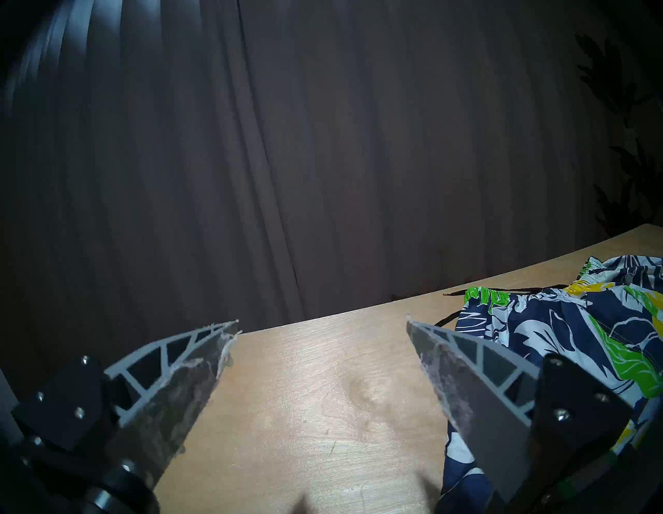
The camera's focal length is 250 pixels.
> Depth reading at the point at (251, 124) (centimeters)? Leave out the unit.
92.2
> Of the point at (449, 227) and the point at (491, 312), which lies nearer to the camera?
point at (491, 312)
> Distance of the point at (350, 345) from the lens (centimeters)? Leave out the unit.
32.9
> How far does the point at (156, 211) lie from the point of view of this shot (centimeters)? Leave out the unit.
96.5
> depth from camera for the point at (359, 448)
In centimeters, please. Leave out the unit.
19.2
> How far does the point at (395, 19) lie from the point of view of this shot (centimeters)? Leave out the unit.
87.2
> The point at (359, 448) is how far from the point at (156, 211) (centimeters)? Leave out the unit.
111.8
